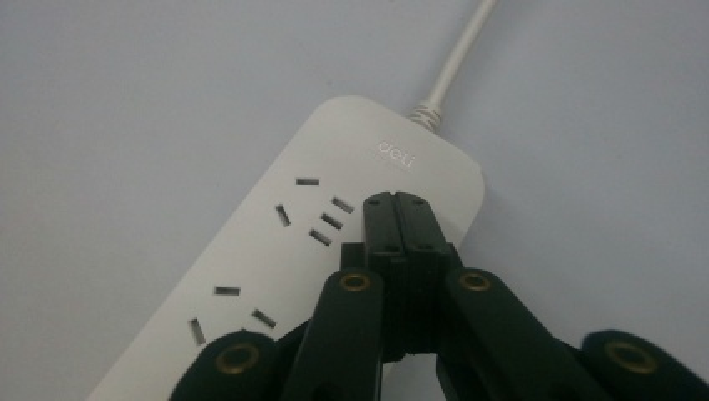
Give me the depth of the spot at pixel (671, 59).
(a) 18.2 centimetres (b) 38.5 centimetres (c) 81.5 centimetres
-> a
Give me the depth of the spot at pixel (571, 221).
(a) 15.3 centimetres (b) 30.5 centimetres (c) 21.6 centimetres (d) 10.8 centimetres
-> a
Give me the depth of the spot at pixel (147, 44).
(a) 17.6 centimetres (b) 34.6 centimetres (c) 8.9 centimetres (d) 68.2 centimetres
-> a
Give me the depth of the spot at pixel (311, 121).
(a) 18.4 centimetres (b) 12.8 centimetres
-> b
Give me the depth of the spot at pixel (251, 241).
(a) 11.4 centimetres (b) 7.8 centimetres (c) 3.7 centimetres (d) 5.4 centimetres
-> a
Give me the depth of the spot at pixel (459, 348).
(a) 6.4 centimetres (b) 12.1 centimetres (c) 3.3 centimetres
-> a
